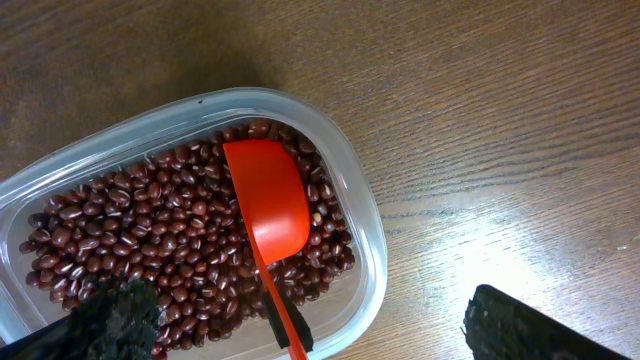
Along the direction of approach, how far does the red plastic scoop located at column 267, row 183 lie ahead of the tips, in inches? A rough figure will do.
About 2 inches, forward only.

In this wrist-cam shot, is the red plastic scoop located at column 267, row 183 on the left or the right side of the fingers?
For the red plastic scoop located at column 267, row 183, it's left.

